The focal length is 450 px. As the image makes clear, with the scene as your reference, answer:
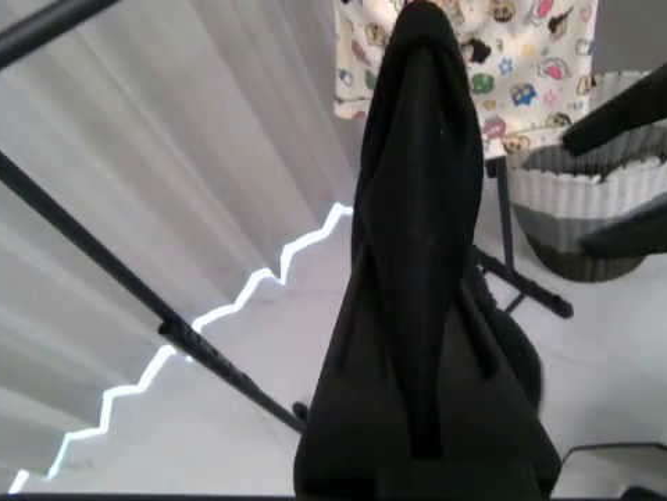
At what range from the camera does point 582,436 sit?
1.044 metres

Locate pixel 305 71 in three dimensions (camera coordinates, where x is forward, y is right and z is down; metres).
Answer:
(1.379, -0.083, -0.542)

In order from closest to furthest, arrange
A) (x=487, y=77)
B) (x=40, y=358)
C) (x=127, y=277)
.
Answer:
(x=127, y=277) < (x=487, y=77) < (x=40, y=358)

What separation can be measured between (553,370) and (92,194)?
1301 mm

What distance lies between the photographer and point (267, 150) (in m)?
1.466

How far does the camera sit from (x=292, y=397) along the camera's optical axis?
138.4cm

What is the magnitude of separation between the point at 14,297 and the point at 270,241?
77.3 cm

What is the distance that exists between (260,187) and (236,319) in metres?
0.481

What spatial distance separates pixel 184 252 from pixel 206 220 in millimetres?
126

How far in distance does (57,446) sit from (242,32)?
4.630 ft

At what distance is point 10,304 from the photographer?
4.035ft

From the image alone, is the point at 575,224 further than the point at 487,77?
Yes

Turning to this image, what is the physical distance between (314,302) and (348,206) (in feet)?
1.345

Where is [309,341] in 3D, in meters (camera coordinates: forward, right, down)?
(1.486, -0.075, 0.298)

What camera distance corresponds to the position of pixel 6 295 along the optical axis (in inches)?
47.70

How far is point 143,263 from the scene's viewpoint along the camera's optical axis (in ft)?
4.711

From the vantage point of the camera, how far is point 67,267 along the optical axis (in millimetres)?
1265

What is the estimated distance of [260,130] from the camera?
55.67 inches

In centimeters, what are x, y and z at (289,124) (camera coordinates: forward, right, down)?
(146.6, -13.6, -40.4)

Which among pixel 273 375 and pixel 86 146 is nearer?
pixel 86 146

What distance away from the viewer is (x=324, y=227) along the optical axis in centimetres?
176.3

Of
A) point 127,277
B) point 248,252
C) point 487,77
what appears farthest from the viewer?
point 248,252
